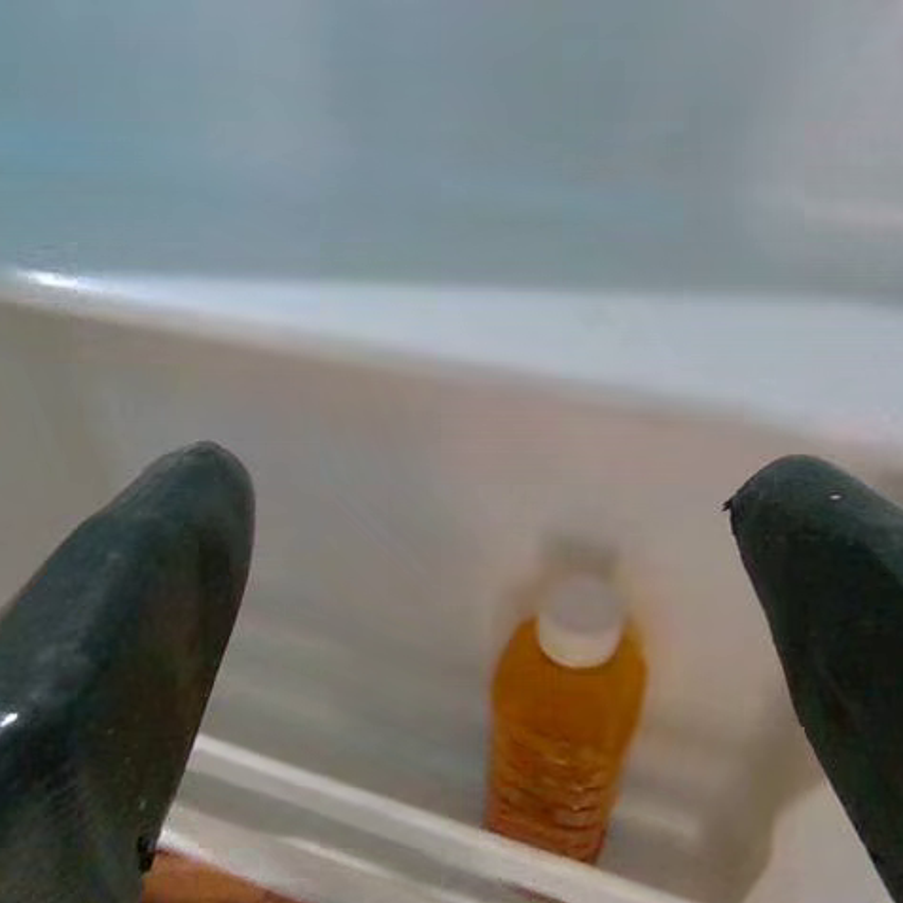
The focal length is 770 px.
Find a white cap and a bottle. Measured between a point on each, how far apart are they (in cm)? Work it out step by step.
White cap: pixel (582, 616), depth ≈ 27.1 cm
Bottle: pixel (568, 682), depth ≈ 28.2 cm
Difference in the image plane ≈ 2.7 cm
Depth difference = 28.2 − 27.1 = 1.1 cm
Distance = √(difference in the image plane² + depth difference²) = √(2.7² + 1.1²) = 2.9 cm
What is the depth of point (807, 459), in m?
0.093
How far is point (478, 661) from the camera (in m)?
0.315
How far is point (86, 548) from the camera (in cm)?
6.9
